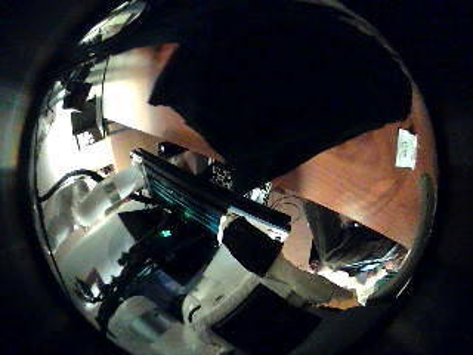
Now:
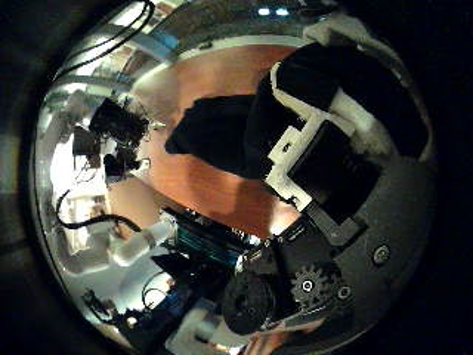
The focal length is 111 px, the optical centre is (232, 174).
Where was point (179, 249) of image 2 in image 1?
[155, 202]
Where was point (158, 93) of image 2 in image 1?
out of view
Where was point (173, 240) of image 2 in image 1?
[147, 190]
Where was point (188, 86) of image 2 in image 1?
out of view
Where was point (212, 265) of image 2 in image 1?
[190, 225]
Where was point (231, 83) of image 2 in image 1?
out of view
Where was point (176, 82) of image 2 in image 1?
out of view
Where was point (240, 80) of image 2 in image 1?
out of view
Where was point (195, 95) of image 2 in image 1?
out of view
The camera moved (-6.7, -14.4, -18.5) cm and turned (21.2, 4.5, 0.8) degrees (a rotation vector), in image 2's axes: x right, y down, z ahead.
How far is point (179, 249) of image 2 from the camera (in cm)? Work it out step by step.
Same point in image 1: (155, 202)
Lens distortion: too large to triangulate
Depth ~ 50.5 cm
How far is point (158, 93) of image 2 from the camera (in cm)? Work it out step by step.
Same point in image 1: out of view, so can't triangulate
Depth ~ 39.4 cm
